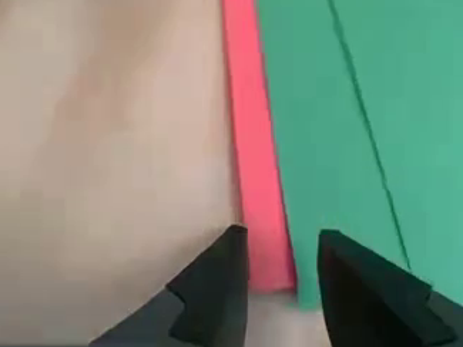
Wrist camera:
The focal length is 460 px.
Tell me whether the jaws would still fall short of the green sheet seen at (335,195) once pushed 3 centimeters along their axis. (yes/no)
no

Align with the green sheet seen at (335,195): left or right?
right

